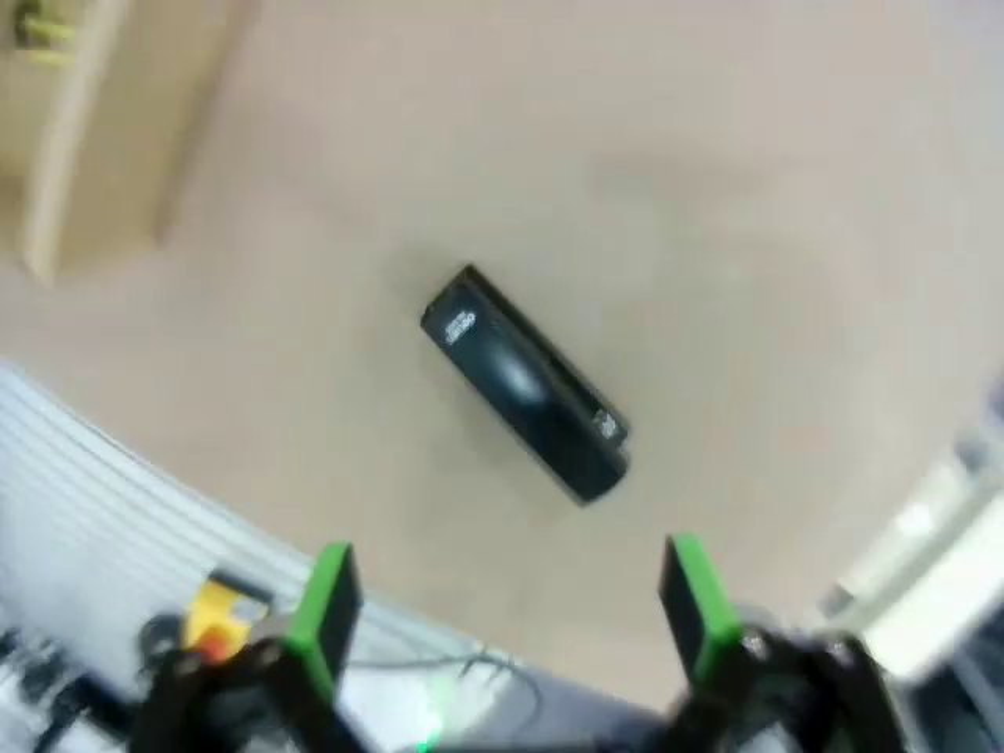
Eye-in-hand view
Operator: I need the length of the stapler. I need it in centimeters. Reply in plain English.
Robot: 11.5 cm, roughly.
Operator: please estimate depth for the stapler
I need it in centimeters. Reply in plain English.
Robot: Its depth is about 24.2 cm.
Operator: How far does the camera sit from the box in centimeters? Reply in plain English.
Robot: I'd say 17.7 cm.
